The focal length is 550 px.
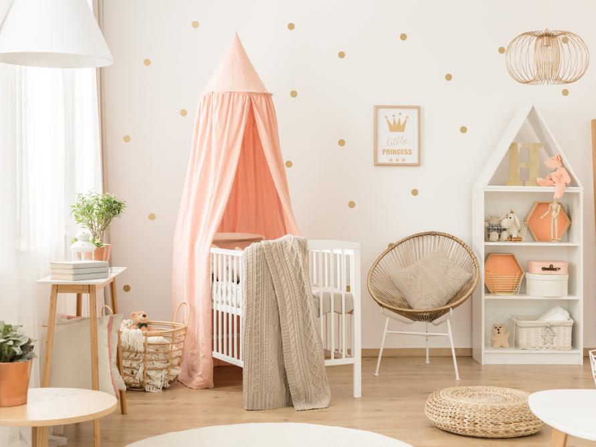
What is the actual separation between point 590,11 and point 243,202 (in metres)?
2.76

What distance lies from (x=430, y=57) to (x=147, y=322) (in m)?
2.57

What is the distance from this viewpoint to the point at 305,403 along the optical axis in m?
2.73

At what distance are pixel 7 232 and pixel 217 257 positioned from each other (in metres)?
1.37

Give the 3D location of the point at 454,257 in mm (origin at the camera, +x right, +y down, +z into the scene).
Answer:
(1058, 232, 3781)

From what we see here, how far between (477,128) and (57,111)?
2.74m

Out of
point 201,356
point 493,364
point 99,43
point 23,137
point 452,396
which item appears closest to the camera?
point 99,43

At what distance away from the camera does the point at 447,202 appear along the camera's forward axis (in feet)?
12.8

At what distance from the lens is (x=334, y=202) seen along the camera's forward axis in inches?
151

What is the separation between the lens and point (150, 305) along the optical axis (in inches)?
146

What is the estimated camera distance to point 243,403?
283 centimetres

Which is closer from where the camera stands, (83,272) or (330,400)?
(83,272)

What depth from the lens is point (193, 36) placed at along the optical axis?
3738 mm

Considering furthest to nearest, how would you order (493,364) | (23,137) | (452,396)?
(493,364), (452,396), (23,137)

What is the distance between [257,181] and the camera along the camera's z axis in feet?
12.0

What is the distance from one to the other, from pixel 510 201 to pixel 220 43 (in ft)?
7.48

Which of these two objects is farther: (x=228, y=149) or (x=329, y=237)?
(x=329, y=237)

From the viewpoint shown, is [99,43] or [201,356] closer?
[99,43]

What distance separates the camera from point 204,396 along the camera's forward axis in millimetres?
2957

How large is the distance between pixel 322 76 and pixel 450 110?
3.04ft

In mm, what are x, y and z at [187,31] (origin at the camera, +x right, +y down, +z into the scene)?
(-748, -1297, 3735)

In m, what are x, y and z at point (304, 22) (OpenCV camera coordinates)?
(0.05, -1.38, 3.80)

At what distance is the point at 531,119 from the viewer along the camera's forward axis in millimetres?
3840
